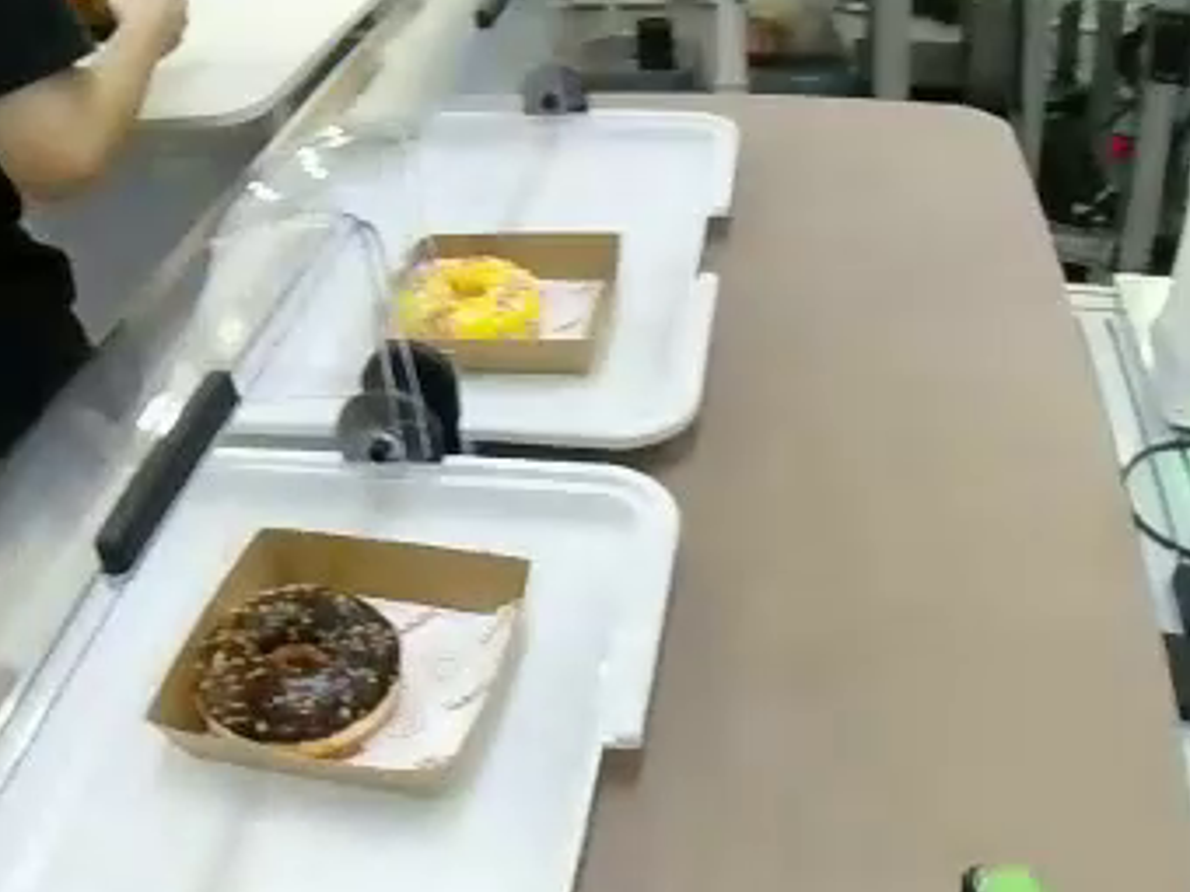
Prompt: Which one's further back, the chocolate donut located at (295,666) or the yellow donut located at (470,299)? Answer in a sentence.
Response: Between the chocolate donut located at (295,666) and the yellow donut located at (470,299), the one lying at greater depth is the yellow donut.

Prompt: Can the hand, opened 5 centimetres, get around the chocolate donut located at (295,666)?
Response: Nope

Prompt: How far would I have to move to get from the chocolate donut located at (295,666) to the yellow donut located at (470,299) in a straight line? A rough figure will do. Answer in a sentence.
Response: Between the chocolate donut located at (295,666) and the yellow donut located at (470,299), the distance is 31 centimetres.

